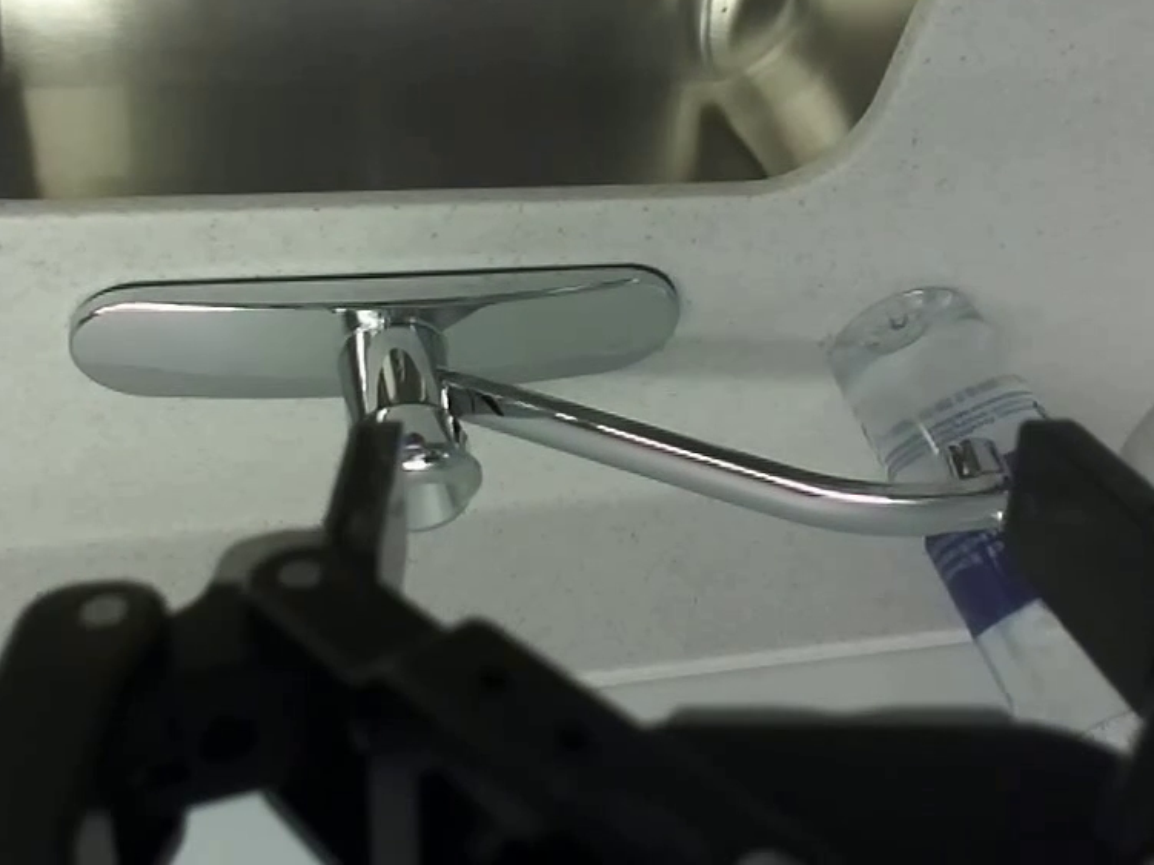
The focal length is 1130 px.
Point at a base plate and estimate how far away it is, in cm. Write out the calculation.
Location: (189, 337)
Opposite edges: (69, 346), (674, 323)
Span in pixels = sqrt((674 - 69)^2 + (346 - 323)^2) = 605 px
Physical span ≈ 25.9 cm
Depth = focal length * physical span / span in pixels = 1130 * 25.9 / 605 = 48.4 cm
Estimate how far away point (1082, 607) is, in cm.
14.0
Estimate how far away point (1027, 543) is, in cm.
15.4
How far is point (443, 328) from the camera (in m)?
0.475
